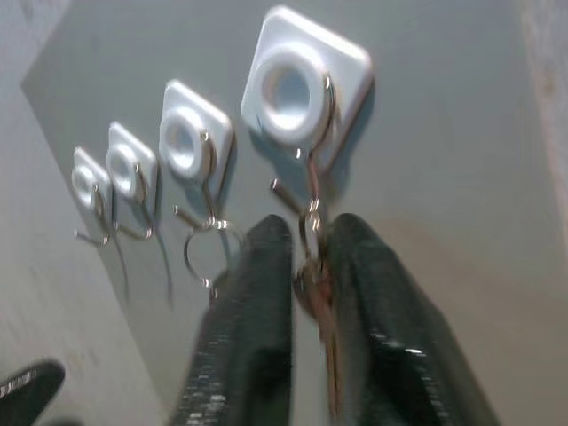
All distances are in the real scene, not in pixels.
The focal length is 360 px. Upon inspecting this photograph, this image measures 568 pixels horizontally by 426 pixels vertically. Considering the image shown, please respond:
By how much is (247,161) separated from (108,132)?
0.343ft

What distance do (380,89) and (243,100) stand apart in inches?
2.02

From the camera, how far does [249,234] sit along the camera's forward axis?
0.290ft

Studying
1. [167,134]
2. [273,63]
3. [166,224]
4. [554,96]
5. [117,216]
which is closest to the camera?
[554,96]

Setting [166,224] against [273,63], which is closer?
[273,63]

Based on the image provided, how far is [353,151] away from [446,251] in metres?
0.041

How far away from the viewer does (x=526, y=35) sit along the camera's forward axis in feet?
0.263

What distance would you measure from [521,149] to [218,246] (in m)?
0.129

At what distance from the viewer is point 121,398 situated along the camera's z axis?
354 millimetres

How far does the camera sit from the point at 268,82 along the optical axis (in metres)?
0.118

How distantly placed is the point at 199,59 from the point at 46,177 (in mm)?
221

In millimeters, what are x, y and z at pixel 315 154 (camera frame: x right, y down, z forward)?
(11, -17, 118)

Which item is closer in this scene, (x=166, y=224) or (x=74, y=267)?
(x=166, y=224)

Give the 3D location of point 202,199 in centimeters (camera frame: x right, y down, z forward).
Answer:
(-3.7, -0.4, 16.9)

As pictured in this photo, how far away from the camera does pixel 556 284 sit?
0.294 ft

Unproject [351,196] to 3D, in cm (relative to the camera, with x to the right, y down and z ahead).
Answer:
(2.3, -0.4, 11.8)

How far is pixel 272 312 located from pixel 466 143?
68 millimetres

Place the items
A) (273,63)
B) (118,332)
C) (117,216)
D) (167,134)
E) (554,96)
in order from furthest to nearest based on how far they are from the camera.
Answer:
1. (118,332)
2. (117,216)
3. (167,134)
4. (273,63)
5. (554,96)

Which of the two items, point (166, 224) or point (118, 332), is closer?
point (166, 224)

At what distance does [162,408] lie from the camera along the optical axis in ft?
0.967

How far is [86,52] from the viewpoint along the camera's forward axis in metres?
0.197

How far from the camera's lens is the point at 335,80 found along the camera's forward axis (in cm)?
10.6

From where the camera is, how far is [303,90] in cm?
11.1
